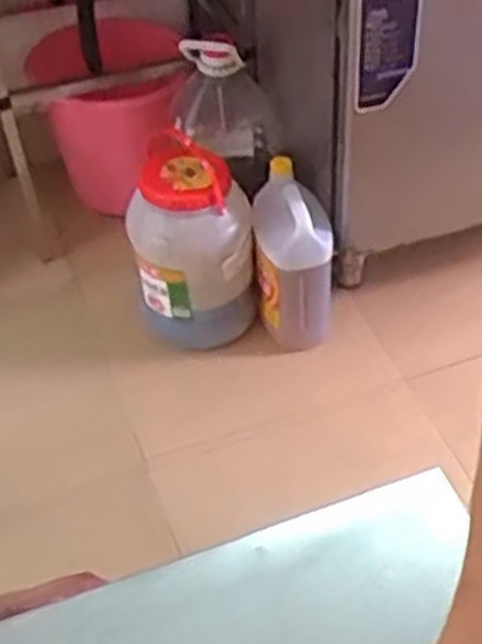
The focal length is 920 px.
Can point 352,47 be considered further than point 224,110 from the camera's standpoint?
No

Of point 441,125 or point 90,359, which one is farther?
point 90,359

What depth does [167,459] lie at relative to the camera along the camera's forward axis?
1566mm

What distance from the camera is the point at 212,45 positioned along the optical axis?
1617 mm

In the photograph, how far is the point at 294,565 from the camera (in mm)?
517

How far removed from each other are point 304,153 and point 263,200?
1.111ft

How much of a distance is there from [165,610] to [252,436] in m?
1.09

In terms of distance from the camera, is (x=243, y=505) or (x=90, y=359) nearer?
(x=243, y=505)

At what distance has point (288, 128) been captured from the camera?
186.7cm

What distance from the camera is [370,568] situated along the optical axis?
51.8 centimetres

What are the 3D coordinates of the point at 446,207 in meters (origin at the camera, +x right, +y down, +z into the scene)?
(0.369, -0.205, 1.647)

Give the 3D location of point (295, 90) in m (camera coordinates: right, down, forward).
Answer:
(0.111, -0.446, 1.846)

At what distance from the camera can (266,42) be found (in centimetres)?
174.8

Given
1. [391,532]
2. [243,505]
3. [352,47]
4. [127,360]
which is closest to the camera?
[391,532]

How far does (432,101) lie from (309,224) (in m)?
0.28

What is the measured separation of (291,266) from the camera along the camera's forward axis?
5.318 feet

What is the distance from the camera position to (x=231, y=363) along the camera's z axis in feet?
5.68

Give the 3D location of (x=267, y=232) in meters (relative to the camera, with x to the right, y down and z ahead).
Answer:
(0.048, -0.151, 1.602)

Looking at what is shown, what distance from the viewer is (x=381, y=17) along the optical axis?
4.443 feet

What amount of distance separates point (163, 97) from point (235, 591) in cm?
143.6

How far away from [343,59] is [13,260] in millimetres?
858

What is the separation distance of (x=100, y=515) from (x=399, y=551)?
1.07 meters

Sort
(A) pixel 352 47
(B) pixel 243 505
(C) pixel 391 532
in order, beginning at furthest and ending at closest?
(B) pixel 243 505 → (A) pixel 352 47 → (C) pixel 391 532
